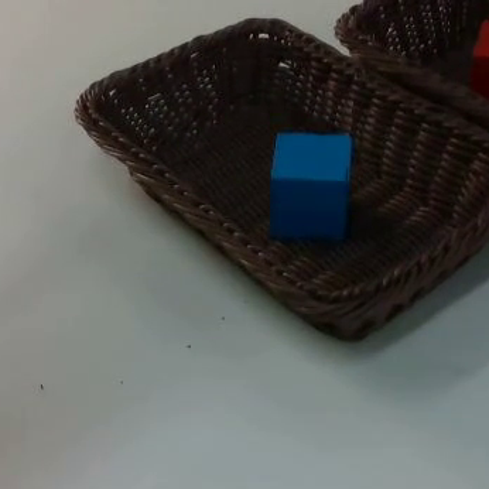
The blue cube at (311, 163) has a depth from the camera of 22 in.
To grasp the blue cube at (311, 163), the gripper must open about 2 in.
